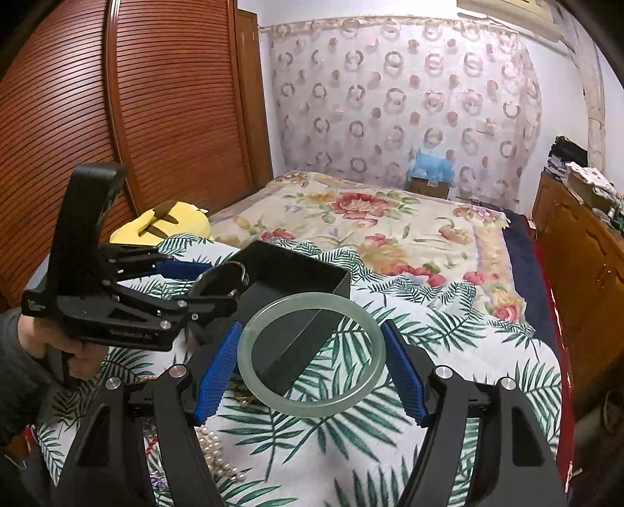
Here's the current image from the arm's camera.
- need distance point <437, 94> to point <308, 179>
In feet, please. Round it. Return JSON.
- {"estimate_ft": 4}
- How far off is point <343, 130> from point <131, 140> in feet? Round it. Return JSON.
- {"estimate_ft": 5}
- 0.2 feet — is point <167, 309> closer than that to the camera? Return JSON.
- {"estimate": false}
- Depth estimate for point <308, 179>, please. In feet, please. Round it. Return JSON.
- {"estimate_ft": 4}
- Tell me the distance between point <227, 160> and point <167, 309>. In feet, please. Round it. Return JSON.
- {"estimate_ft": 4}
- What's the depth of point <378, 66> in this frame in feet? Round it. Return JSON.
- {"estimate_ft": 4}
